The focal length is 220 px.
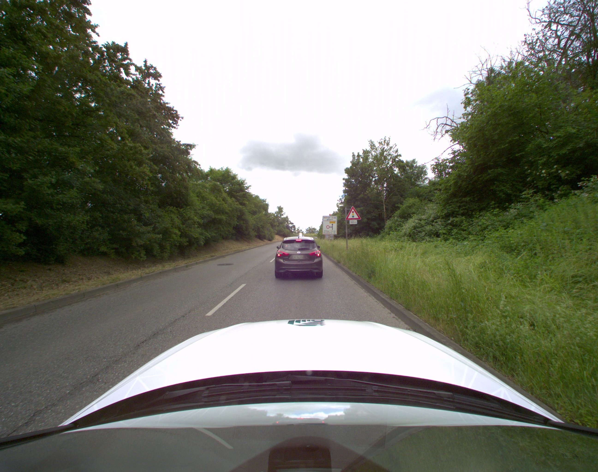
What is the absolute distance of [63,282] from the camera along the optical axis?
21.5 feet

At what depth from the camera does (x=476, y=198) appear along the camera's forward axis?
55.4 ft

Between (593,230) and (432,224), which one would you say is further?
(432,224)

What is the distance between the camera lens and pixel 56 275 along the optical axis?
6772 millimetres

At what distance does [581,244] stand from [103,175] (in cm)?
1295

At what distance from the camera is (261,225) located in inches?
1416

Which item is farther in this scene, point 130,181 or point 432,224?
point 432,224

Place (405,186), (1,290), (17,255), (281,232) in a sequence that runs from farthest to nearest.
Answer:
1. (281,232)
2. (405,186)
3. (17,255)
4. (1,290)

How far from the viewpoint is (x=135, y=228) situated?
9818mm

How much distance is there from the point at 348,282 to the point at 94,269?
9.00m

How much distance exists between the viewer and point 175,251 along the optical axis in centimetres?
1219

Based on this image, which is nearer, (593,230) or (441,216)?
(593,230)

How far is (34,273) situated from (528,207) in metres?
18.4

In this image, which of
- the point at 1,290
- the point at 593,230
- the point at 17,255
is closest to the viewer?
the point at 593,230

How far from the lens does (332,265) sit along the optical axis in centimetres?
1164

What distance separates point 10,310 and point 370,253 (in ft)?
28.4

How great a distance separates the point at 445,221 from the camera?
1489cm

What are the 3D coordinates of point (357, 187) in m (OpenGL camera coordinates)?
(8.09, 6.88, -33.07)

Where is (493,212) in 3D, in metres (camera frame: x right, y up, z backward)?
(9.73, 1.14, -11.46)

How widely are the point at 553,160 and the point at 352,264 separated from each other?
10118mm

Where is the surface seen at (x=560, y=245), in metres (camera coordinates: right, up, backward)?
(5.32, -0.22, -4.64)

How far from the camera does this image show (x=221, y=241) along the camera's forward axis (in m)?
22.5

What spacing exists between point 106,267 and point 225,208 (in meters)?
9.69
